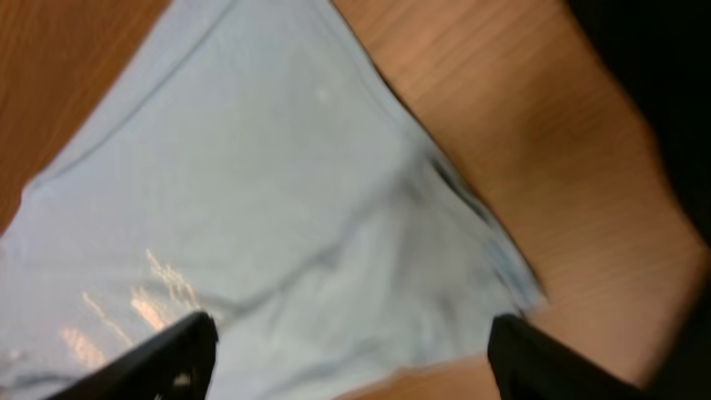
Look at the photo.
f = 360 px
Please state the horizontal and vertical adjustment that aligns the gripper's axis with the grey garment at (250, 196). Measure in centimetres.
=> Left 7.8 cm and down 4.0 cm.
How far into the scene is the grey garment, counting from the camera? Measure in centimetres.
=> 27.1 cm.
